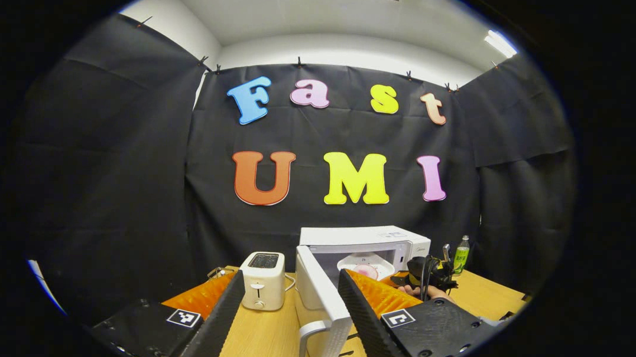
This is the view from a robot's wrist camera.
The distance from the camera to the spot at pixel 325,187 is 35.9 in.
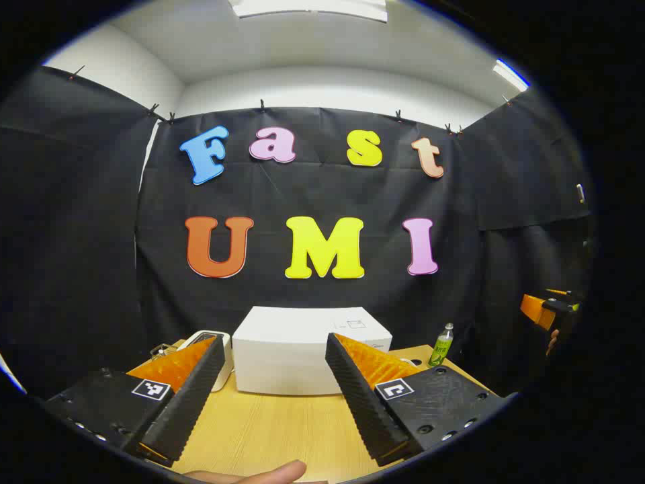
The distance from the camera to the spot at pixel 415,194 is 38.7 in.
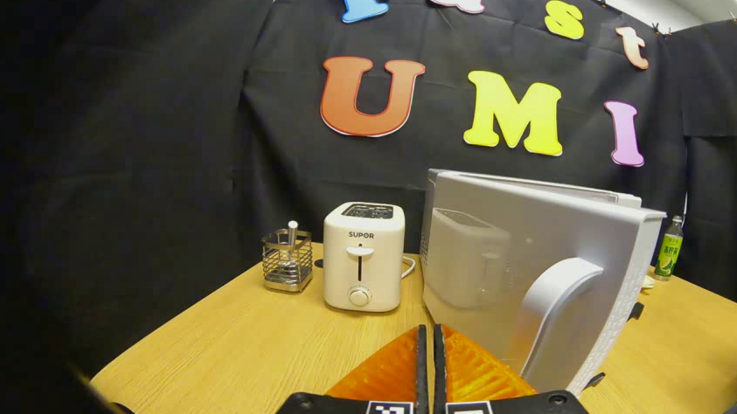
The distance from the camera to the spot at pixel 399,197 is 31.3 in.
